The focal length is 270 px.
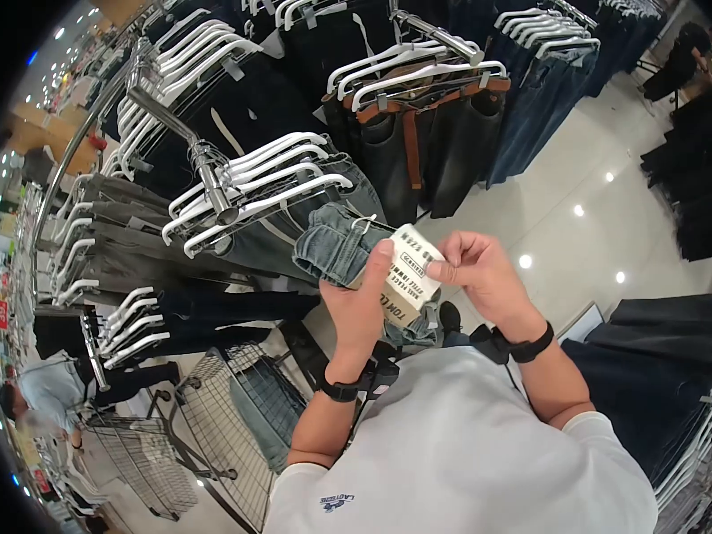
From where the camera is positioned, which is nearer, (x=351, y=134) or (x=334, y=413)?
(x=334, y=413)

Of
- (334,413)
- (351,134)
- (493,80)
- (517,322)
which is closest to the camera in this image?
(517,322)

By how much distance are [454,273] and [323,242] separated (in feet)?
0.448

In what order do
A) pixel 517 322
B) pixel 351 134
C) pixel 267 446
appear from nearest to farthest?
pixel 517 322
pixel 351 134
pixel 267 446

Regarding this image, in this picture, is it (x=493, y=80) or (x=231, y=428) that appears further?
(x=231, y=428)

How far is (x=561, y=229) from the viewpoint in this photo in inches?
52.28

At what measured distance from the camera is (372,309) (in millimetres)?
274

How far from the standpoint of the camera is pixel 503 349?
311 mm

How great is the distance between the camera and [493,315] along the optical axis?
27.0 cm

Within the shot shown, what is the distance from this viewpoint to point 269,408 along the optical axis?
2.532ft

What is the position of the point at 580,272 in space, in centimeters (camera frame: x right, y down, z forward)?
(136.5, 1.0, 125.9)

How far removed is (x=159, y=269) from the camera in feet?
2.734

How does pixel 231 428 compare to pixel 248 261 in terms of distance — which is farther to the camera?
pixel 231 428

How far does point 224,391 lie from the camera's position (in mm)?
1061

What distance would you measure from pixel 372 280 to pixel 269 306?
134.0 cm

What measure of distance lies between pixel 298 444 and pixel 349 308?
0.816 ft

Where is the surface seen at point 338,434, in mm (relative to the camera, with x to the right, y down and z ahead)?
(-30, 235, 336)

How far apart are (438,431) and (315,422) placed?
0.177 m

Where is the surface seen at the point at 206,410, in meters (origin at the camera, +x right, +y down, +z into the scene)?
(-0.633, 0.568, 0.889)

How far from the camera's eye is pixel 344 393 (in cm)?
31.5

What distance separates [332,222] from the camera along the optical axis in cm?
27.5

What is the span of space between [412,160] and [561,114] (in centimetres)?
76.7

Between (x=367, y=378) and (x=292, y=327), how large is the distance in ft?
4.345
